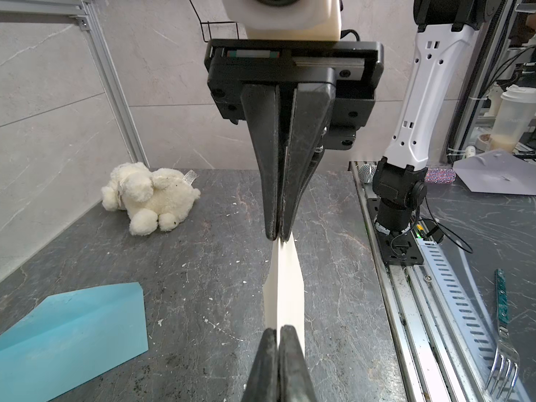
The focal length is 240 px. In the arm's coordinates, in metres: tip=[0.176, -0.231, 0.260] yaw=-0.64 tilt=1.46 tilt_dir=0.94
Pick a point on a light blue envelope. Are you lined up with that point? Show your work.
Light blue envelope: pixel (83, 332)
Spot straight below the gripper: below the image
Error right in the image ≈ -0.325 m
Error up in the image ≈ 0.165 m
Image right, in the arm's axes = (cos(yaw), sin(yaw)) = (cos(-0.64), sin(-0.64)) = (0.802, -0.597)
Image up, in the arm's axes = (-sin(yaw), cos(yaw)) = (0.597, 0.802)
Move = error right × image right + error up × image up = -0.325 × (0.802, -0.597) + 0.165 × (0.597, 0.802) = (-0.162, 0.326) m
New position = tip + move = (0.176, -0.231) + (-0.162, 0.326) = (0.014, 0.095) m
Length of the move = √((-0.162)² + 0.326²) = 0.364 m
Lined up (within 0.02 m)? 0.364 ≥ 0.02, so no
